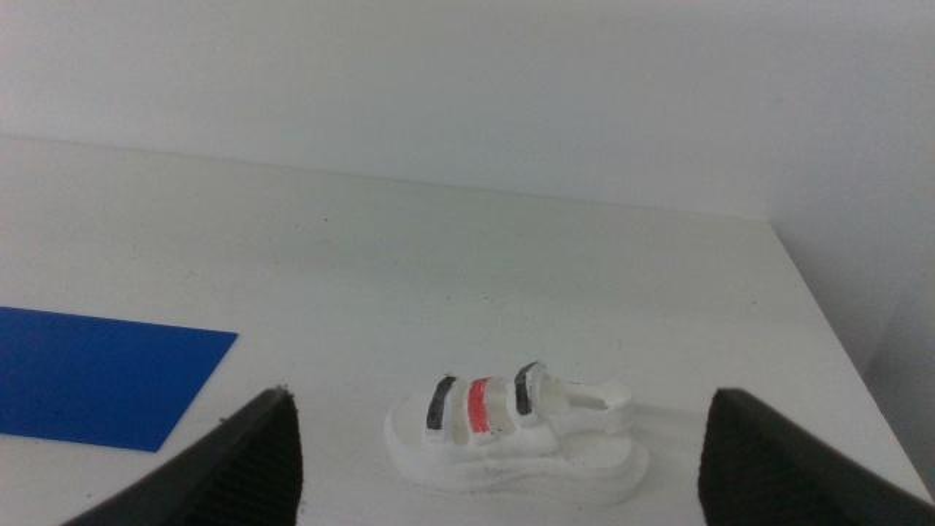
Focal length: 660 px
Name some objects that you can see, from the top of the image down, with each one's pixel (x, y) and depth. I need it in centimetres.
blue mat: [69, 377]; 36.6 cm
white shoe: [535, 431]; 29.8 cm

